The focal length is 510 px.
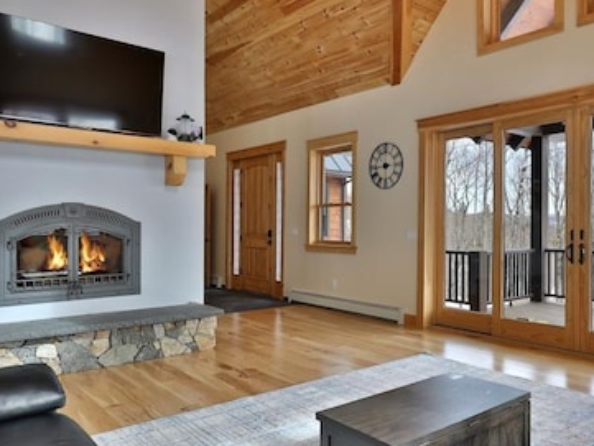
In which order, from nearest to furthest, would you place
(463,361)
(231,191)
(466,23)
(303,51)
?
(463,361) < (466,23) < (303,51) < (231,191)

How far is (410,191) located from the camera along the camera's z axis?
18.8ft

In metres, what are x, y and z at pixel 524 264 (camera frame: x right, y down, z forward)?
(2.24, 0.40, 4.79)

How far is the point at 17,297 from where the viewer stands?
13.9ft

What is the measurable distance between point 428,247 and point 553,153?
1.64m

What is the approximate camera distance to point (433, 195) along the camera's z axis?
556 centimetres

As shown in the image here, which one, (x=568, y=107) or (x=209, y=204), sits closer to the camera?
(x=568, y=107)

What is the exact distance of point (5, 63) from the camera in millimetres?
3978

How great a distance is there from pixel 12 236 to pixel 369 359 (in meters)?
3.01

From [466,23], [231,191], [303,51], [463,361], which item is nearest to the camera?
[463,361]

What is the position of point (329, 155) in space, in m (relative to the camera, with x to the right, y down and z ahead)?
(0.48, -0.94, 7.08)

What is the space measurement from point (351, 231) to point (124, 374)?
349 centimetres

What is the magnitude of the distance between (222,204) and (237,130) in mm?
1304

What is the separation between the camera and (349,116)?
6572mm

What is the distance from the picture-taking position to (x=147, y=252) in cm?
483

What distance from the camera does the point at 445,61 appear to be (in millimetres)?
5384

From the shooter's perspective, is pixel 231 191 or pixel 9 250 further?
pixel 231 191

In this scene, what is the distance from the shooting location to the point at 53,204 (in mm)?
4363

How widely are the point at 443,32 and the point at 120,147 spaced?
3.53 m

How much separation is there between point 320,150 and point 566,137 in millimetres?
3468

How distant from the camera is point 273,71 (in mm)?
7073

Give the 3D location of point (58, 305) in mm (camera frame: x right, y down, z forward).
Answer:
(-1938, 676, 4398)

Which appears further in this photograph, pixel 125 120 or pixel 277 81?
pixel 277 81
